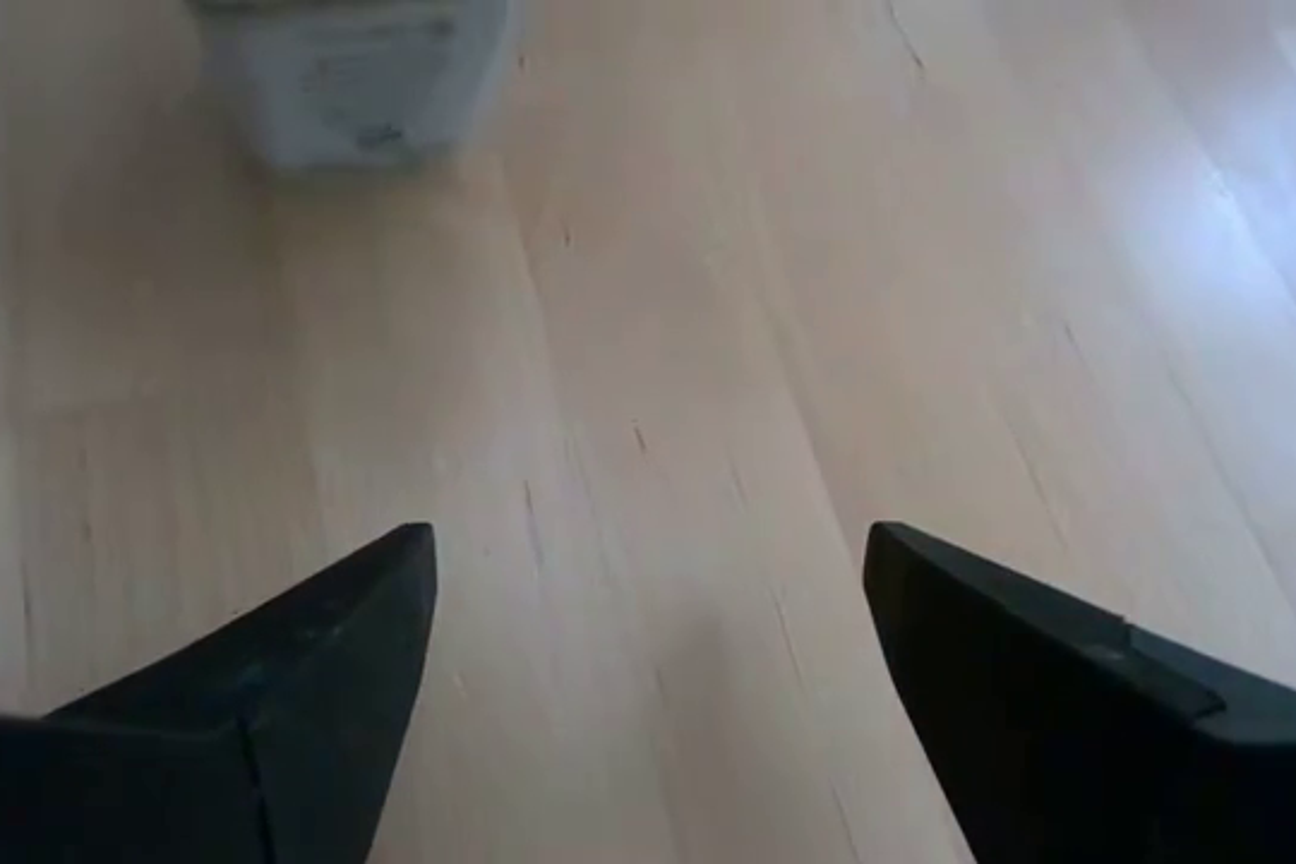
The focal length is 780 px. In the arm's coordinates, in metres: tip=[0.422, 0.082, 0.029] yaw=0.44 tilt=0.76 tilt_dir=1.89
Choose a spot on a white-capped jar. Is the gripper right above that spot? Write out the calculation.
White-capped jar: at (356, 80)
Spot straight below the gripper: (622, 609)
Gap right in the picture ≈ -0.051 m
Gap up in the picture ≈ 0.086 m
Picture right, in the arm's axes = (cos(yaw), sin(yaw)) = (cos(0.44), sin(0.44)) = (0.905, 0.426)
Picture up, in the arm's axes = (-sin(yaw), cos(yaw)) = (-0.426, 0.905)
Move = gap right · picture right + gap up · picture up = -0.051 · (0.905, 0.426) + 0.086 · (-0.426, 0.905) = (-0.083, 0.056) m
Target = tip + move = (0.422, 0.082) + (-0.083, 0.056) = (0.339, 0.138) m
Length of the move = √((-0.083)² + 0.056²) = 0.100 m
Lined up (within 0.02 m)? 0.100 ≥ 0.02, so no
